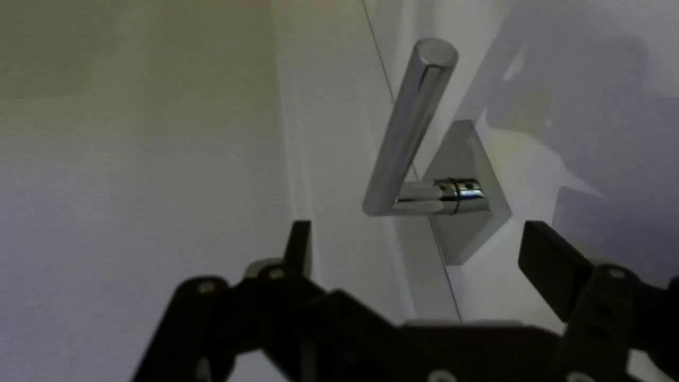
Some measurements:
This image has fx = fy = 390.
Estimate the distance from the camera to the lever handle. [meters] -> about 0.167 meters
